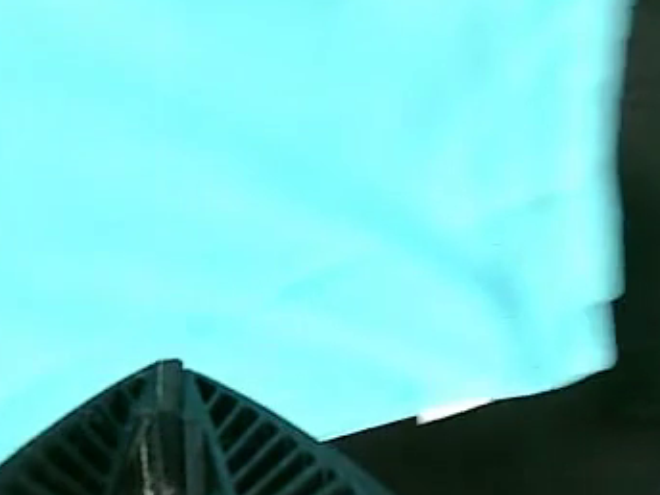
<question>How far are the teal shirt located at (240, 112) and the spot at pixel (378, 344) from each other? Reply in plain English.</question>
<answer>Best guess: 6.5 centimetres.</answer>
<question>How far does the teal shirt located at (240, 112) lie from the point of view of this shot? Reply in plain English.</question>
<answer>I'd say 19.1 centimetres.</answer>
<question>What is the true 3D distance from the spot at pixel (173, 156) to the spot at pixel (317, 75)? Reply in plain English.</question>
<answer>Roughly 3.6 centimetres in a straight line.</answer>
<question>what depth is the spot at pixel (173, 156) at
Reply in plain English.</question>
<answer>Close to 19.3 centimetres.</answer>
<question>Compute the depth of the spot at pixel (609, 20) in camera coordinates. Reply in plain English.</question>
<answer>Roughly 19.0 centimetres from the viewpoint.</answer>
